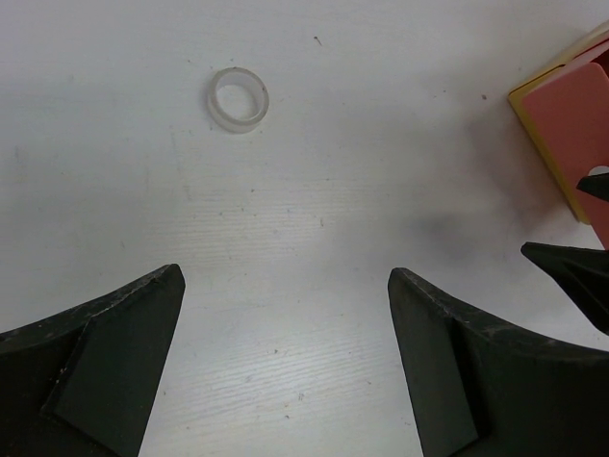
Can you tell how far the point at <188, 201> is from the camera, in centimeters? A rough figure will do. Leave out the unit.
31
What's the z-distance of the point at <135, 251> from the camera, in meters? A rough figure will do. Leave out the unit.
0.29
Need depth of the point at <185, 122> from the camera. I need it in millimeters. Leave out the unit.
312
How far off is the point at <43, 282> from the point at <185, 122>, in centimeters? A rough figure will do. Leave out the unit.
16
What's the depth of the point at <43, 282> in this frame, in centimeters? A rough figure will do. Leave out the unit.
26
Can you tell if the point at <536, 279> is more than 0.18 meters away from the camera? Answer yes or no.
yes
